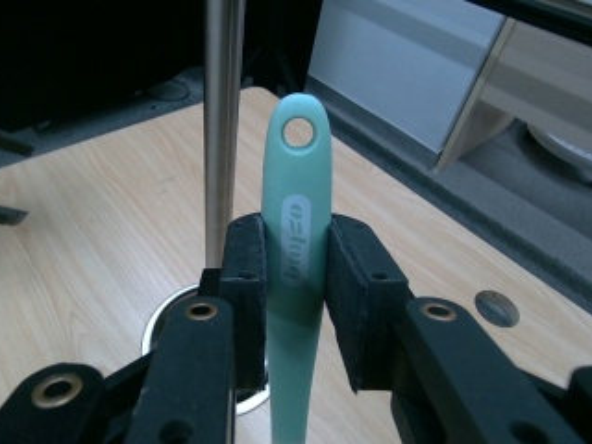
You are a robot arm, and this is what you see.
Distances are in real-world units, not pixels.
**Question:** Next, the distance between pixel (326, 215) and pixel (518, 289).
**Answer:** 484 mm or so.

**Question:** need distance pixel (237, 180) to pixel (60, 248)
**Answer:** Somewhere around 246 mm.

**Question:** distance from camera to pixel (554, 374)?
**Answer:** About 429 mm.

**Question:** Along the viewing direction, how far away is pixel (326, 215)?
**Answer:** About 99 mm.

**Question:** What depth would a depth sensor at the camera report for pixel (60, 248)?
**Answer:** The camera is 446 mm from pixel (60, 248).

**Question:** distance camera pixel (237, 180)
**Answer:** About 569 mm from the camera.

